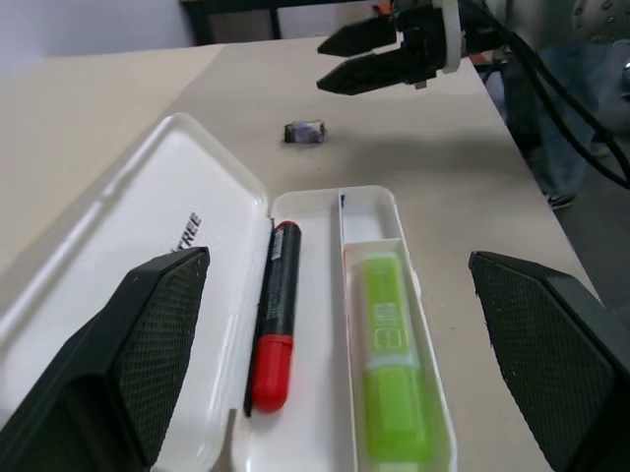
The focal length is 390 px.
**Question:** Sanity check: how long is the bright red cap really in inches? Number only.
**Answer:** 1.3

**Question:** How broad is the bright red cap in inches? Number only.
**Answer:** 0.6

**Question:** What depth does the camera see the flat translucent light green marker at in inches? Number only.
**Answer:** 6.8

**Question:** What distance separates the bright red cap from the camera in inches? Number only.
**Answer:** 6.8

